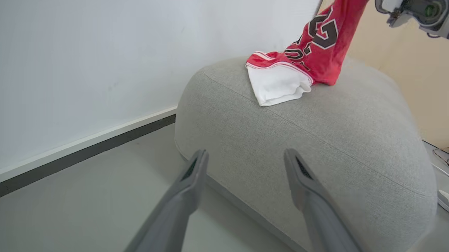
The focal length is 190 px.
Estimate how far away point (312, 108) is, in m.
0.35
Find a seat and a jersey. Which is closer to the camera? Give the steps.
Seat: pixel (322, 138), depth ≈ 32.1 cm
Jersey: pixel (322, 50), depth ≈ 38.0 cm
Comparison: 32.1 < 38.0
Closer: seat
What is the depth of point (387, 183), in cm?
29.0
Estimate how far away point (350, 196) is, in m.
0.30
